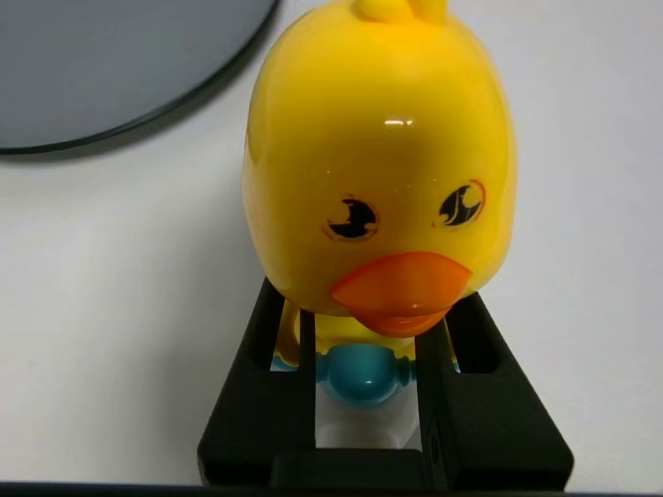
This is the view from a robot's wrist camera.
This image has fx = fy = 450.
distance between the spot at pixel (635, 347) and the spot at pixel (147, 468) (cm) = 18
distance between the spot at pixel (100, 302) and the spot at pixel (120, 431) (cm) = 5
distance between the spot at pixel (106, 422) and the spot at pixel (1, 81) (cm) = 18
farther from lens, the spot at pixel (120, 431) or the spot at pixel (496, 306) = spot at pixel (496, 306)
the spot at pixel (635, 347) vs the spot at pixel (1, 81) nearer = spot at pixel (635, 347)
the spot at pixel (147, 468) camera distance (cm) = 15
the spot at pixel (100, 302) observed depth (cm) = 18
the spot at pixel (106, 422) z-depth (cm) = 16
